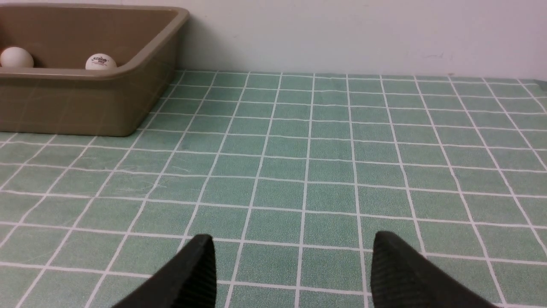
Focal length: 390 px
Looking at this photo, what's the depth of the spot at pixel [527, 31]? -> 51.8 centimeters
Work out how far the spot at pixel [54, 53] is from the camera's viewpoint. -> 56.5 centimeters
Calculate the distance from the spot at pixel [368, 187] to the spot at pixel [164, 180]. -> 19.6 centimeters
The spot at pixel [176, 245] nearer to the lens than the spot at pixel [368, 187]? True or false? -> true
